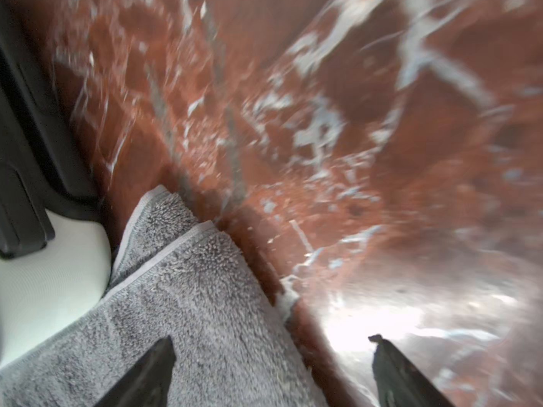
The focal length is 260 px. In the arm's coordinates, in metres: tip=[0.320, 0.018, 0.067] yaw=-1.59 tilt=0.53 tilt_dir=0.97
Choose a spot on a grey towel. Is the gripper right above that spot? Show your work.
Grey towel: pixel (192, 295)
Where the gripper would land: (312, 277)
Offset right in the image ≈ -0.073 m
Offset up in the image ≈ -0.019 m
Image right, in the arm's axes = (cos(yaw), sin(yaw)) = (cos(-1.59), sin(-1.59)) = (-0.019, -1.000)
Image up, in the arm's axes = (-sin(yaw), cos(yaw)) = (1.000, -0.019)
Move = offset right * image right + offset up * image up = -0.073 * (-0.019, -1.000) + (-0.019) * (1.000, -0.019) = (-0.018, 0.073) m
Target = tip + move = (0.320, 0.018) + (-0.018, 0.073) = (0.302, 0.091) m
Length of the move = sqrt((-0.018)^2 + 0.073^2) = 0.075 m
Lined up (within 0.02 m)? 0.075 >= 0.02, so no
